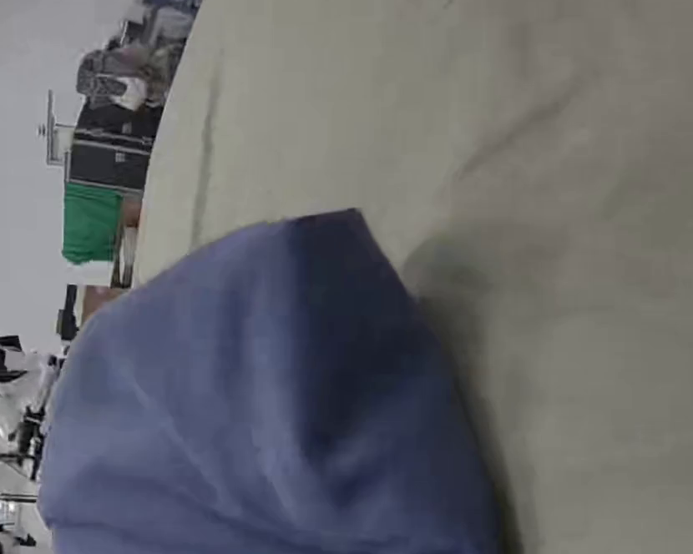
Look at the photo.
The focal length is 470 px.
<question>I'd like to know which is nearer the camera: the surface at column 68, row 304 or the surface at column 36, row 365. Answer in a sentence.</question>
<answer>Pretty sure it's the surface at column 36, row 365.</answer>
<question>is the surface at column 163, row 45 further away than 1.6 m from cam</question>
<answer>Yep.</answer>
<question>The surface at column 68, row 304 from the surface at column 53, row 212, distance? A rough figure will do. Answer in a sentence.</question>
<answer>That's roughly 1.8 m.</answer>
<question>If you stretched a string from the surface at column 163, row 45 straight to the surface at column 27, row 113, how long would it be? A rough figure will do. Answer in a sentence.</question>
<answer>I get 4.7 m.</answer>
